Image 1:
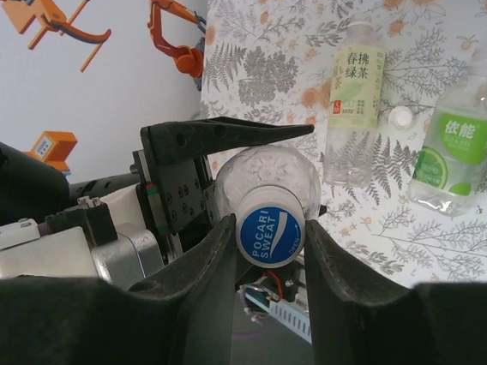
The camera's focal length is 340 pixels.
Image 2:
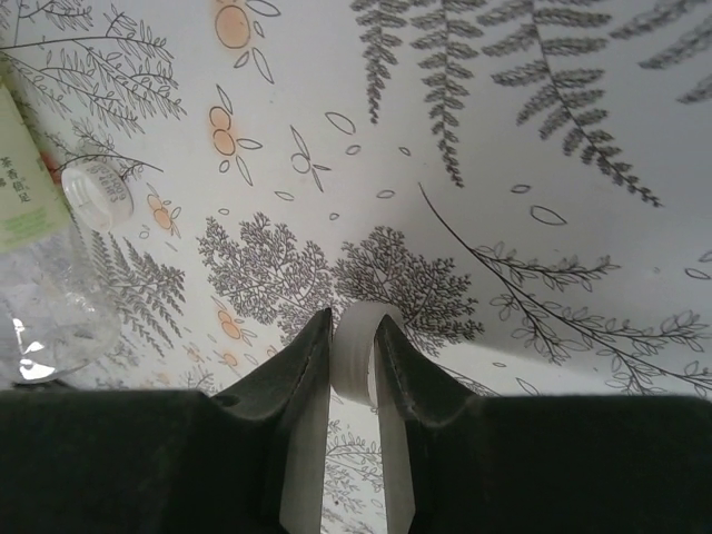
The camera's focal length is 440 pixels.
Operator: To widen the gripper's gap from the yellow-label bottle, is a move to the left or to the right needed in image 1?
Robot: left
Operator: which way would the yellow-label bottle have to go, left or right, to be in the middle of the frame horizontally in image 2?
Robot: right
